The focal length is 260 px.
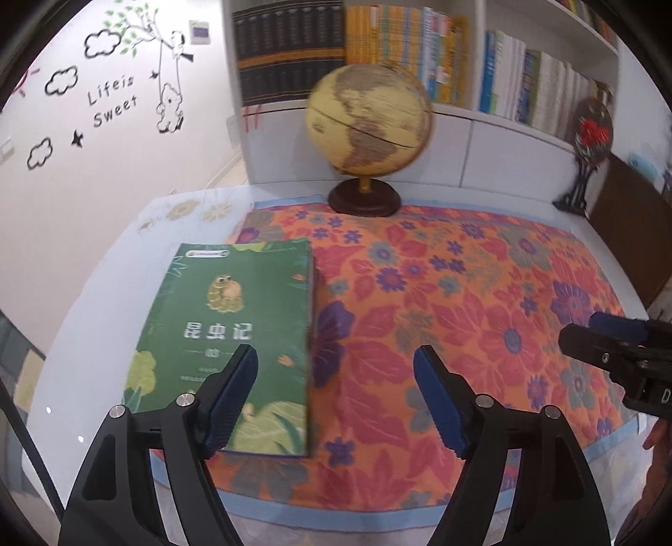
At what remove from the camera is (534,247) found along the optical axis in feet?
1.20

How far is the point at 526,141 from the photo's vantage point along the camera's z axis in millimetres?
416

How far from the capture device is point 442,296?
1.004 ft

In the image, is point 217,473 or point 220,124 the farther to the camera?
point 220,124

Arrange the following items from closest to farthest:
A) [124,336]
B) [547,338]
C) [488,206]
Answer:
[547,338]
[124,336]
[488,206]

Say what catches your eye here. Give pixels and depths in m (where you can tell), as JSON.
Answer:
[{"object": "orange floral cloth", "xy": [482, 303], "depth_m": 0.295}, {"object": "white table", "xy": [105, 303]}]

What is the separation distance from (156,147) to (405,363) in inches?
80.42

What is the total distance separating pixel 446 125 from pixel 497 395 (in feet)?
1.66

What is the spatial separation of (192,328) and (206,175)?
244.0 centimetres

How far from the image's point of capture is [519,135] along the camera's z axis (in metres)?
0.41

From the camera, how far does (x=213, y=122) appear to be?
2.01 meters

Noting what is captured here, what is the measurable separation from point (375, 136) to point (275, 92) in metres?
0.28

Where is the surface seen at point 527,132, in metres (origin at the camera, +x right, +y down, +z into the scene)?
(0.452, -0.345, 0.397)

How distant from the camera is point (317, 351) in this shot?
263mm

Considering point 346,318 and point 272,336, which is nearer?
point 272,336

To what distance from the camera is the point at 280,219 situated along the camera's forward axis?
0.42 m

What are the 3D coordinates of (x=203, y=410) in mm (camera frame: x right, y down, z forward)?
(-41, 41, 67)

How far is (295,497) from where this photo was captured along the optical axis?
160mm
